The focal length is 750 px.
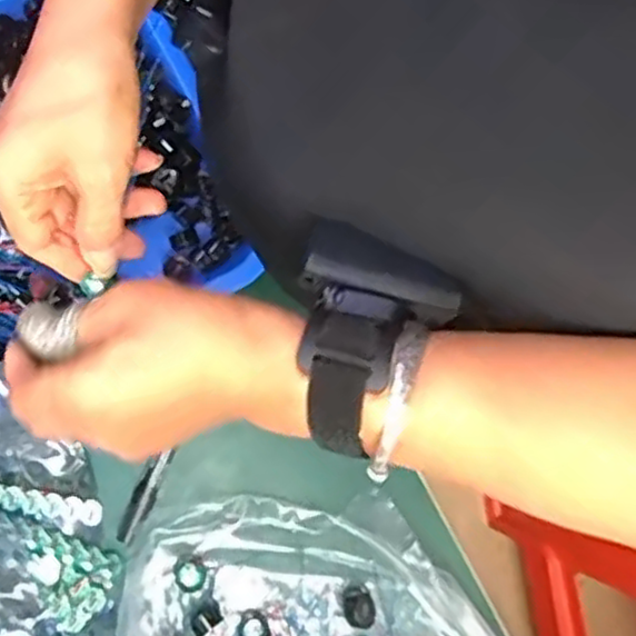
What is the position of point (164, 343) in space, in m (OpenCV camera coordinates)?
(-0.065, 0.010, 0.315)

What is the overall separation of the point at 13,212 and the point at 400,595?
38.8cm

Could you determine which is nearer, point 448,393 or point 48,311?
point 448,393

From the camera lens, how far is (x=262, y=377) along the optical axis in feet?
1.026

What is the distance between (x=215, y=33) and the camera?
1.128ft

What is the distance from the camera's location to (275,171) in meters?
0.343

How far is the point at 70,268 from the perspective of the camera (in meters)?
0.350

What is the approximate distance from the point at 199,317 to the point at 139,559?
0.271m

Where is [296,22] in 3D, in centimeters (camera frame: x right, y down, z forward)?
(-0.8, -11.6, 28.4)

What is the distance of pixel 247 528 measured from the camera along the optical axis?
0.551m

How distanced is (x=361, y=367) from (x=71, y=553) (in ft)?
1.038

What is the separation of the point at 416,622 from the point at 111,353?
347 millimetres

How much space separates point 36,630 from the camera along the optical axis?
508 millimetres

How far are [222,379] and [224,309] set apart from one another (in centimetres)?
2.9

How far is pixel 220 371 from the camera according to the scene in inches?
12.33

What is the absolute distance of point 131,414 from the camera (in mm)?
311

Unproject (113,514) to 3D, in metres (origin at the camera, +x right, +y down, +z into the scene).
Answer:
(-0.145, 0.134, 0.537)

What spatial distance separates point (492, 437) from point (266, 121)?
155 millimetres

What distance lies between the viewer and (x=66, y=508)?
529 millimetres
